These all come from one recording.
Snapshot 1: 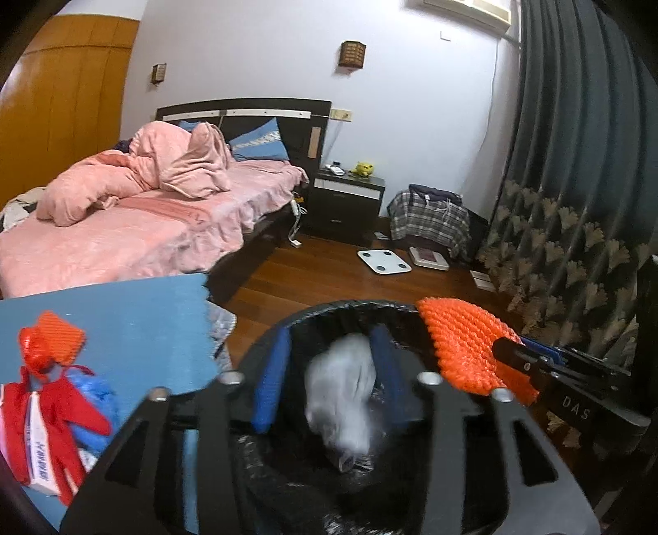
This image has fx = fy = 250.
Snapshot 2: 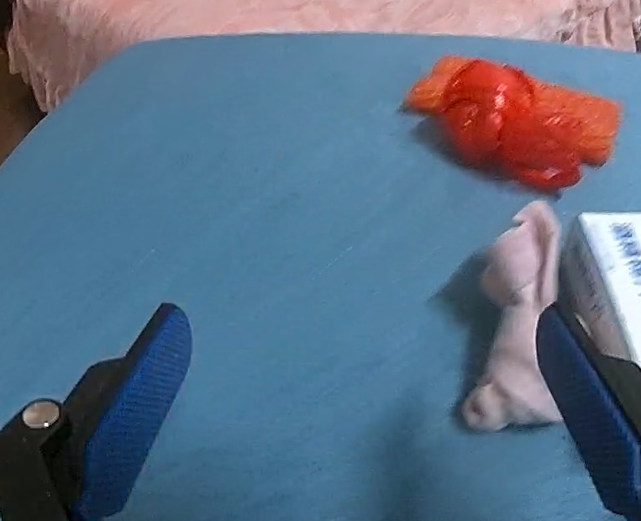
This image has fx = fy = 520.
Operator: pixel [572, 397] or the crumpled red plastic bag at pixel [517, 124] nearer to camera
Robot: pixel [572, 397]
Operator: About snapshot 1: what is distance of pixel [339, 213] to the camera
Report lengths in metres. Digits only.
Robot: 1.74
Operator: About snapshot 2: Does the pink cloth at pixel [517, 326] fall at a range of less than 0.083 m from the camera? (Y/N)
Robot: N
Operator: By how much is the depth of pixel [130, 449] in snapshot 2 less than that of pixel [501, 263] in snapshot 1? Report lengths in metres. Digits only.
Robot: 1.40
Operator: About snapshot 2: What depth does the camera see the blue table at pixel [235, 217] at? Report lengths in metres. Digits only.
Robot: 0.26
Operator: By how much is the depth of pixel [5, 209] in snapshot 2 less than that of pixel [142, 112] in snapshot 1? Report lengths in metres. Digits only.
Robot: 1.65
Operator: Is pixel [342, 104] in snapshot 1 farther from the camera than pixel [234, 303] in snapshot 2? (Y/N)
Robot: Y
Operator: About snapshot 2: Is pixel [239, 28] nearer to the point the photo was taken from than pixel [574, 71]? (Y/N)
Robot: N
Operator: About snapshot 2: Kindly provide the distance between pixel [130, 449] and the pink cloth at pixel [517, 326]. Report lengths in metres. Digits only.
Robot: 0.13
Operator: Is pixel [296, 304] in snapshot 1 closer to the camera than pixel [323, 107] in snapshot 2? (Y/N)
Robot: N
